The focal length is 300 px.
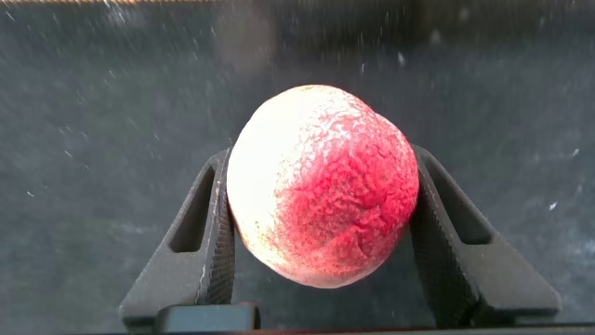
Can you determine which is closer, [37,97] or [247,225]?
[247,225]

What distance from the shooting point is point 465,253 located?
0.069 m

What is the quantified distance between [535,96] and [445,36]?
0.054 meters

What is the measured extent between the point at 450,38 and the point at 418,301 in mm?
135

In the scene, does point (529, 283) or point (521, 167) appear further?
point (521, 167)

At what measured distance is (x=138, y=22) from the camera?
0.128m

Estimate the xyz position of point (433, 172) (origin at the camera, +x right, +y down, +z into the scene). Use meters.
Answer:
(0.044, 0.002, 0.093)

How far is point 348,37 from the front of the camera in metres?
0.134

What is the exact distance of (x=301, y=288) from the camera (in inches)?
6.22

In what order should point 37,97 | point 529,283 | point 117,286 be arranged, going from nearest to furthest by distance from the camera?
point 529,283
point 37,97
point 117,286

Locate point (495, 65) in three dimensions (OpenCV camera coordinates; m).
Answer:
(0.096, -0.047, 0.140)

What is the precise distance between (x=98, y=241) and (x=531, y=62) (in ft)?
0.738

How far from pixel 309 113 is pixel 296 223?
0.094ft

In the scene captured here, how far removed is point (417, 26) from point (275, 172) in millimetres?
107

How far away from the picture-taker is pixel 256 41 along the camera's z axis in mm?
132

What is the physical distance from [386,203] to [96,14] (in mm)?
140

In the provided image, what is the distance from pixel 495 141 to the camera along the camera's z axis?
14.7 centimetres

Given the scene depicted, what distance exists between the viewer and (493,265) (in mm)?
66

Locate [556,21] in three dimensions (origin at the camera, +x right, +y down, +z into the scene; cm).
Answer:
(12.1, -6.6, 13.7)

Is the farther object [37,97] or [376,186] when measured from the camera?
[37,97]

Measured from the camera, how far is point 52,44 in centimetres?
12.8

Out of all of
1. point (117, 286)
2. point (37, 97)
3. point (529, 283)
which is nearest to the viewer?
point (529, 283)

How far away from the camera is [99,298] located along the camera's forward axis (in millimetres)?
152
